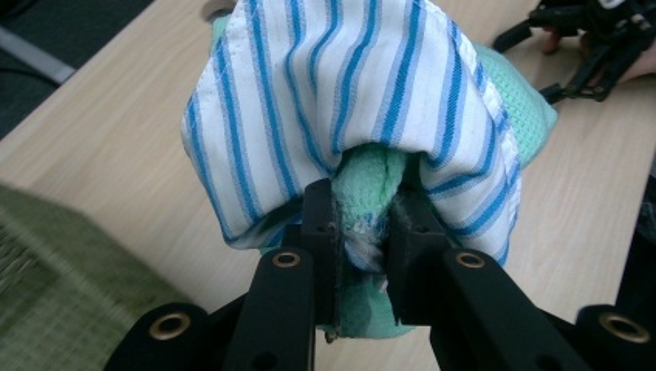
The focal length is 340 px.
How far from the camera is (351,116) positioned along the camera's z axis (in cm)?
8.2

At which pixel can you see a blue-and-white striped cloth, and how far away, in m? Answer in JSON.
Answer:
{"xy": [341, 85], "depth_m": 0.082}

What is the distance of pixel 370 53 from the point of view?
82mm

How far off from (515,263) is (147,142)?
0.387 meters

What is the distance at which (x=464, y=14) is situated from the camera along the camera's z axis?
420mm

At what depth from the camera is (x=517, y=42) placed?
37.5cm

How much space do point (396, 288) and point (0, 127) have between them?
1.561 m

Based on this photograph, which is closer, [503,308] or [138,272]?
[503,308]

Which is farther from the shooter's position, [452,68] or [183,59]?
[183,59]

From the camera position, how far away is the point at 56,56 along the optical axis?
1276mm

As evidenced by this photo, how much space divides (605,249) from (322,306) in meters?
0.350

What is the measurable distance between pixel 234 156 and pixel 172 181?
27.5 cm

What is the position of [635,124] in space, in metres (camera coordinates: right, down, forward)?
(0.331, -0.066, 0.360)

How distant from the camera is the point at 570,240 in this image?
1.031ft

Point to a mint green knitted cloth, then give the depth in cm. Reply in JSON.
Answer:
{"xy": [372, 173], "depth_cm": 9.1}

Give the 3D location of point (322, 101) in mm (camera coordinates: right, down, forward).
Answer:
(-1, -21, 85)

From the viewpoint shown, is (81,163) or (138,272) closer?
(138,272)

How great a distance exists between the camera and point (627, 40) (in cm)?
30.7

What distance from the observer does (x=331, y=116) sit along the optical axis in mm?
84
